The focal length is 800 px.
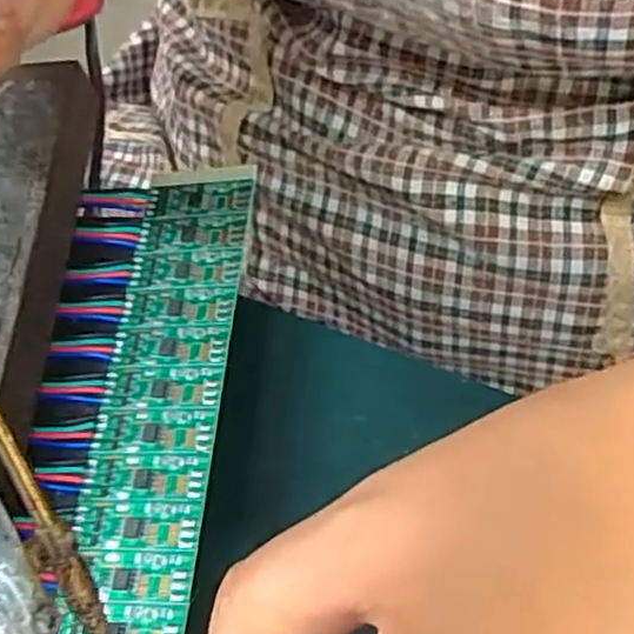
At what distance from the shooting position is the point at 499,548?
112 millimetres

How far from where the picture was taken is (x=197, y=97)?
305mm

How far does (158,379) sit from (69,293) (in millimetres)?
40

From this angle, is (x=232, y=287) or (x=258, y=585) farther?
(x=232, y=287)

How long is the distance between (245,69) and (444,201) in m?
0.098

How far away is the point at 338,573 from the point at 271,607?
0.61 inches

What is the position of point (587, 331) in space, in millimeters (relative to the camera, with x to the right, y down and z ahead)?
(93, 5, 271)

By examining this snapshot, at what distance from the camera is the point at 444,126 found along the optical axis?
257 mm

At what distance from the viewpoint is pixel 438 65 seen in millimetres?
245

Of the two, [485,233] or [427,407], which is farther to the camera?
[485,233]

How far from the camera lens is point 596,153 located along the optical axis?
9.66 inches

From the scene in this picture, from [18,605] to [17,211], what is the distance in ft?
0.384

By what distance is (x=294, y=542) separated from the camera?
0.480 feet

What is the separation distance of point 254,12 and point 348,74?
0.151ft

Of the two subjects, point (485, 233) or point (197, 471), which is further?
point (485, 233)

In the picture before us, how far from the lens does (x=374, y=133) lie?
10.85 inches

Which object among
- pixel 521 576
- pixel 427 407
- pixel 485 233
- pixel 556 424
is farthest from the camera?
pixel 485 233

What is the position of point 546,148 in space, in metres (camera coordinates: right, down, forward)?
(0.072, -0.052, 0.251)

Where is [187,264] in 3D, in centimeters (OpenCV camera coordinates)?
(-3.5, -1.4, 22.5)

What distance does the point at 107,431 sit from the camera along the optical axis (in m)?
0.204

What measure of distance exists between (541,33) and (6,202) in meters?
0.142

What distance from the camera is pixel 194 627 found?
0.575ft

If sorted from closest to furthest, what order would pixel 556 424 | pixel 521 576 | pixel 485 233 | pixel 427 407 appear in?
pixel 521 576, pixel 556 424, pixel 427 407, pixel 485 233
